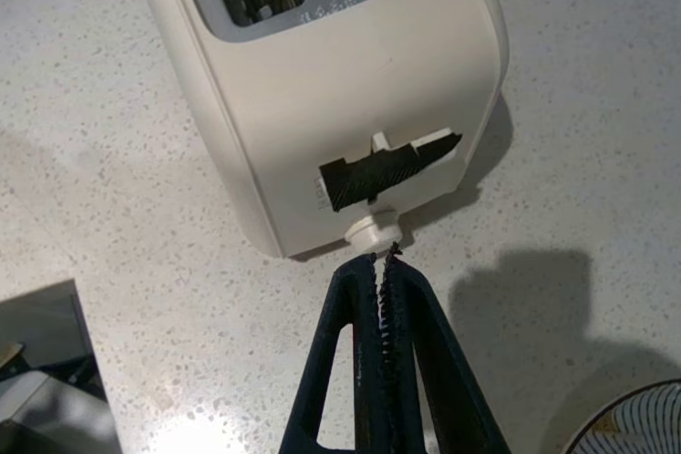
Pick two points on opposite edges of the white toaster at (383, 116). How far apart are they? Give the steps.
Physical size ~ 12.3 cm
Edge pixels: (194, 116), (488, 116)
Size in the image = 488 - 194 = 294 px
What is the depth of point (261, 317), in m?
0.375
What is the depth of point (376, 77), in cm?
21.8
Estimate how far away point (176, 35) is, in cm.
22.3
